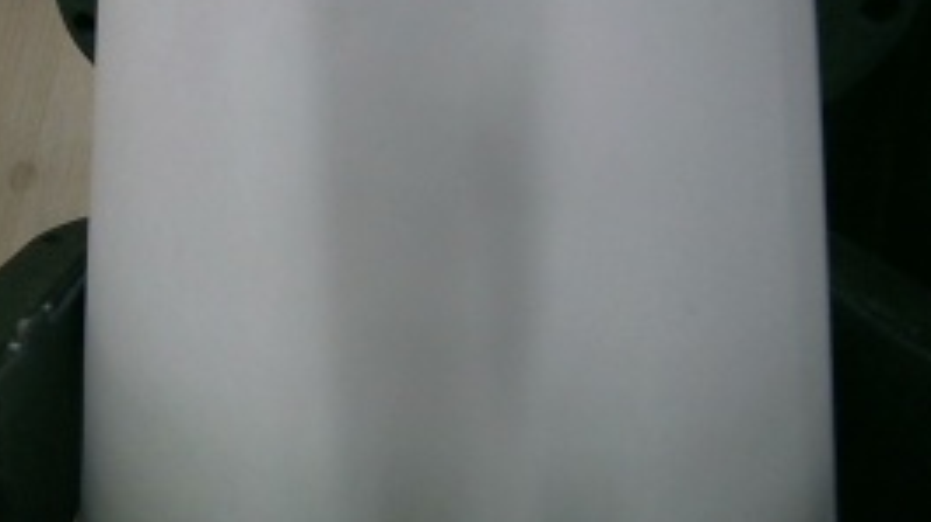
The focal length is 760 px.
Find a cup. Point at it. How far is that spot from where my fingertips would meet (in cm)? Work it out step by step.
Where the fingertips would meet: at (418, 254), depth: about 11.4 cm
Cup: at (453, 204), depth: about 5.3 cm
Ahead = object depth - fingertip depth = 5.3 - 11.4 = -6.1 cm
Right of the fingertips: about -0.3 cm
Down from the fingertips: about -0.7 cm
Total distance = sqrt(ahead^2 + right^2 + down^2) = sqrt((-6.1)^2 + (-0.3)^2 + (-0.7)^2) = 6.1 cm
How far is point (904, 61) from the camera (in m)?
0.189
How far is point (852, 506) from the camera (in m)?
0.065
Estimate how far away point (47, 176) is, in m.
0.154
